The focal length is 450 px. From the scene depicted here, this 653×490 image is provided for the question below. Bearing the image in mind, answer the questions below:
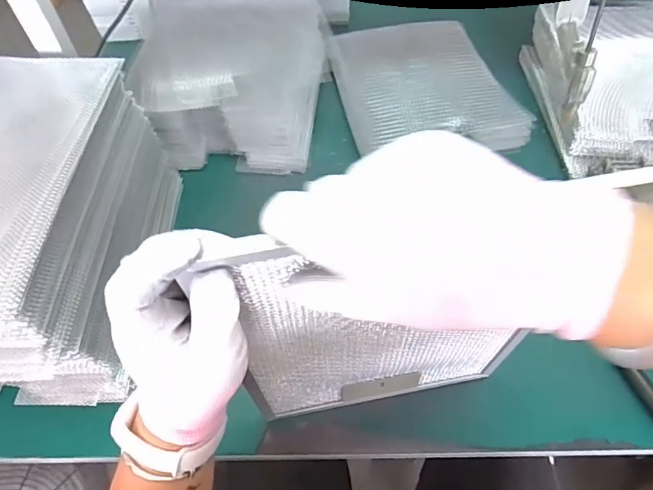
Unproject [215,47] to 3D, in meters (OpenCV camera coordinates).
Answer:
(-0.158, -0.280, 0.641)

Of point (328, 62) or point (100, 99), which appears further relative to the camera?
point (328, 62)

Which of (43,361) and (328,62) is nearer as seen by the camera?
(43,361)

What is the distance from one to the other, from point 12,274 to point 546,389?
0.534 meters

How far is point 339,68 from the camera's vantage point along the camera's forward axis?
0.800 m

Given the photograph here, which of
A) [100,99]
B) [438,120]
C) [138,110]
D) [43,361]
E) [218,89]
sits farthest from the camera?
[438,120]

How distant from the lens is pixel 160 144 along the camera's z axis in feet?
2.133

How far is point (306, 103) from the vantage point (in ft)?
2.416

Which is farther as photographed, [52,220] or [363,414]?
[363,414]

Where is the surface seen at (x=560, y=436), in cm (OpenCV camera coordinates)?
(25.3, 20.8, 48.9)

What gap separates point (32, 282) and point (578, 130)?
704 mm

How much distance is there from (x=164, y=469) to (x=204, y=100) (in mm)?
502

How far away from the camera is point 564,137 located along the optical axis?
0.688 meters

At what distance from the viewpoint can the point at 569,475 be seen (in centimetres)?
109.7

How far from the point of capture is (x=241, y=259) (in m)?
0.222

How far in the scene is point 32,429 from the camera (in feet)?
1.774

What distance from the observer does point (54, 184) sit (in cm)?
40.9

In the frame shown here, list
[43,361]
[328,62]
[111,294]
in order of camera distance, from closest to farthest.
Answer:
1. [111,294]
2. [43,361]
3. [328,62]

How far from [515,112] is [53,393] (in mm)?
736

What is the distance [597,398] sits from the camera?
490mm

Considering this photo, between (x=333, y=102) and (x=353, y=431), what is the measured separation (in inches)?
21.12

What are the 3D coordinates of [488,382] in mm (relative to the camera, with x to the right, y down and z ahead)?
(187, 159, 521)

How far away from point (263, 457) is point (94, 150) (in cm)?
36.8
